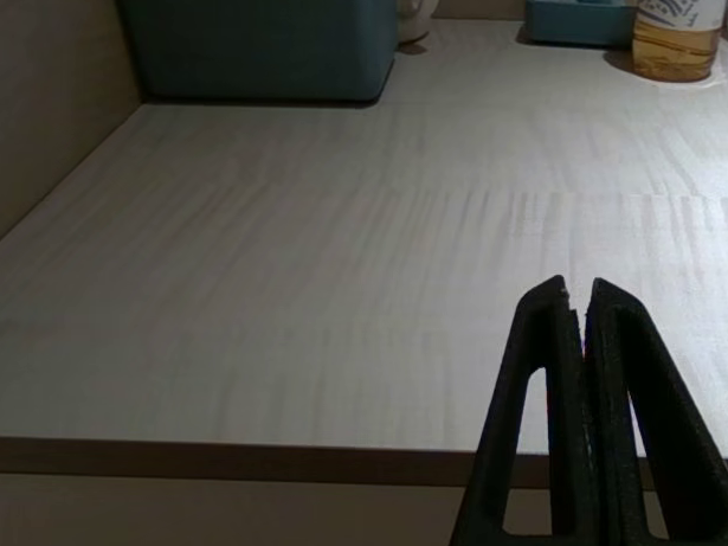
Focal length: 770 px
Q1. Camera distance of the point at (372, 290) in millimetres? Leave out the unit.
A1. 344

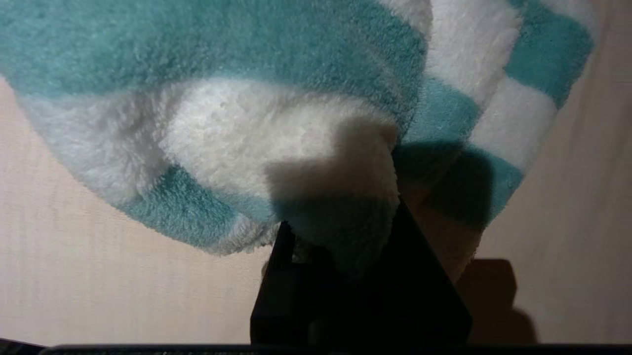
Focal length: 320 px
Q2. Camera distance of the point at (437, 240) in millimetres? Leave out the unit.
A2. 134

